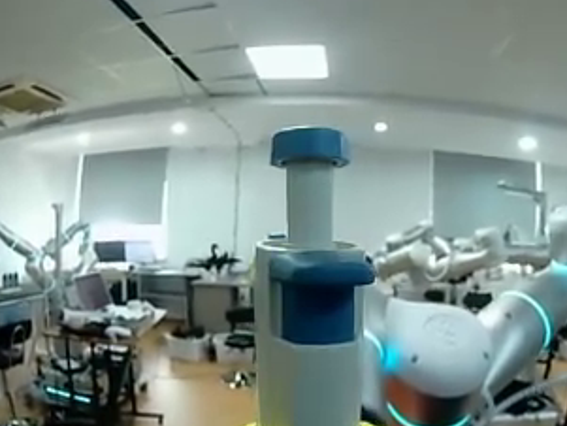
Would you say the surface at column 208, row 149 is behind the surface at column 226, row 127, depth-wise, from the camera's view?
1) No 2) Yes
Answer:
2)
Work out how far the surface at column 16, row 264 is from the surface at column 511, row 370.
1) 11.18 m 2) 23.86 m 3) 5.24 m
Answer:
3)
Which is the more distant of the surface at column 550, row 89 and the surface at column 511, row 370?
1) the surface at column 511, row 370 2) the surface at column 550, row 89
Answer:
2)
